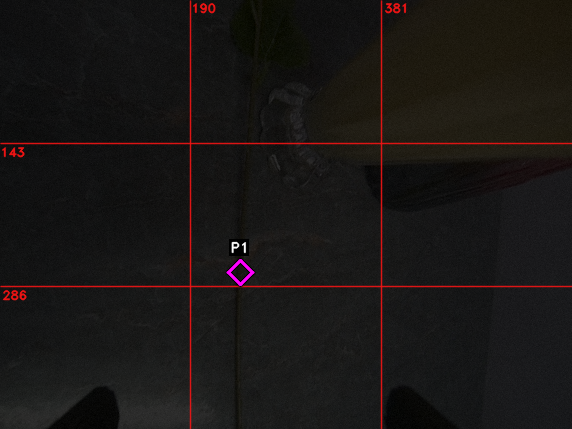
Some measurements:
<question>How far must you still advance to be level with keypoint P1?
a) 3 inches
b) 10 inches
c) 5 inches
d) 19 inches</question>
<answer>c) 5 inches</answer>
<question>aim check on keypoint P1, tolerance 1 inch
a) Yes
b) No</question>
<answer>b) No</answer>
